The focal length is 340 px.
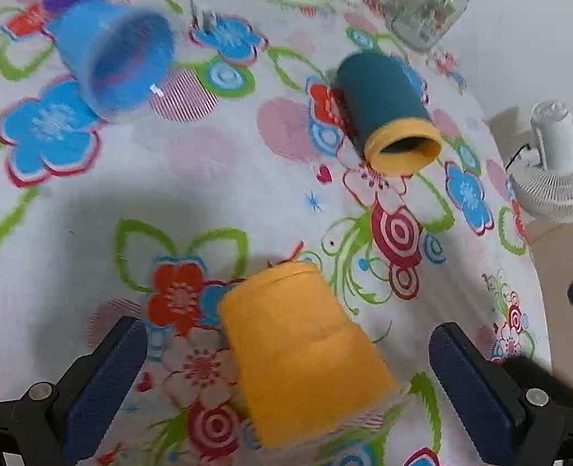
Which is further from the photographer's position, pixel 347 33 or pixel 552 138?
pixel 552 138

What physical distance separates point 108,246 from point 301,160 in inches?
5.72

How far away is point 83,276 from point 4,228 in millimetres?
59

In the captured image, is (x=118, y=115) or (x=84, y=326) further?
(x=118, y=115)

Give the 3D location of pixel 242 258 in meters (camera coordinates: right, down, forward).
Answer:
(-0.025, 0.015, 0.195)

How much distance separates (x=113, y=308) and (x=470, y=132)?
1.454ft

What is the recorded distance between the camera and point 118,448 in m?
0.126

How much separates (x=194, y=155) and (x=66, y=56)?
11.7 cm

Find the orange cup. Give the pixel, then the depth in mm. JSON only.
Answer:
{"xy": [302, 353], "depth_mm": 127}

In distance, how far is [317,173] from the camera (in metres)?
0.244

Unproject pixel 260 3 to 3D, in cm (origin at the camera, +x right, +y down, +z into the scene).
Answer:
(-3.0, -26.4, 32.7)

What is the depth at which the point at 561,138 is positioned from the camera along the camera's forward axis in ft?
1.712

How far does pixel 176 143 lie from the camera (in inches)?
8.20

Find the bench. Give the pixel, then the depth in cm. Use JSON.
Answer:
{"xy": [227, 162], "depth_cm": 21.8}

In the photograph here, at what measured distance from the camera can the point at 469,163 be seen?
0.351m

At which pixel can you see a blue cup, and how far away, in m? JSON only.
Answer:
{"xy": [114, 57], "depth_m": 0.206}

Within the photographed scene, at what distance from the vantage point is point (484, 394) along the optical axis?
7.2cm

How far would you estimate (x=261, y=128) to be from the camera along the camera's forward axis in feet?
0.794

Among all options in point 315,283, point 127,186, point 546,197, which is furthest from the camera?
point 546,197

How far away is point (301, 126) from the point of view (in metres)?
0.259
